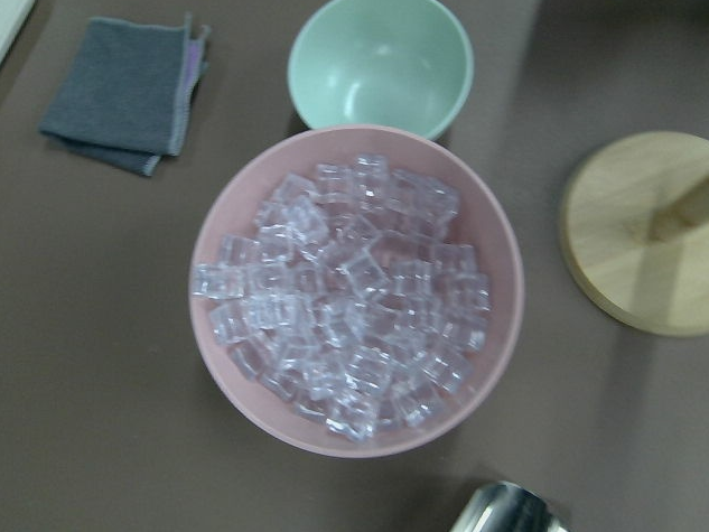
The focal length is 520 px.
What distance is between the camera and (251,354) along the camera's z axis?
352 millimetres

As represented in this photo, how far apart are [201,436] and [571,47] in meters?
0.430

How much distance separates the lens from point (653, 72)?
411mm

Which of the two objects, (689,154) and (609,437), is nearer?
(609,437)

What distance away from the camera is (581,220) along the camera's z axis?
1.255 feet

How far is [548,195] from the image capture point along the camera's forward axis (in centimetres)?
40.0

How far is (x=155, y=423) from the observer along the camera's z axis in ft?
1.335

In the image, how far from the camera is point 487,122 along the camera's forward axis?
1.377 feet

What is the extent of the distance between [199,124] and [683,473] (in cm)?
45.8

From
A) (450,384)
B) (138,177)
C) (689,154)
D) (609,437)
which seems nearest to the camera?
(450,384)

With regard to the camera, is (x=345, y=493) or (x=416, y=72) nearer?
(x=345, y=493)

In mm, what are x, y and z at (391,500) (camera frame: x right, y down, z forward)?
(26, 167, 370)

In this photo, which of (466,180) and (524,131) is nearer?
(466,180)

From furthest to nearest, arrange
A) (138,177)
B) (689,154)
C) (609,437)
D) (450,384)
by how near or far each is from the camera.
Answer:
(138,177) > (689,154) > (609,437) > (450,384)

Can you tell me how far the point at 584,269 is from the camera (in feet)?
1.221

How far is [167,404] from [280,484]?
0.109 m

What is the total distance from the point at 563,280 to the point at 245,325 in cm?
23.4

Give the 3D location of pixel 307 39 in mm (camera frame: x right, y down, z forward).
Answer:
(-37, -180, 410)

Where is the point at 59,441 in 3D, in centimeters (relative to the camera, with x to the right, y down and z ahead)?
(-23.6, 14.1, 41.5)

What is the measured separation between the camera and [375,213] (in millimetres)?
375

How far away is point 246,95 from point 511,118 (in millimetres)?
226

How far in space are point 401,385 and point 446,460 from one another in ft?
0.239

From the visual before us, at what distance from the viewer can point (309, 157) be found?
36.1cm
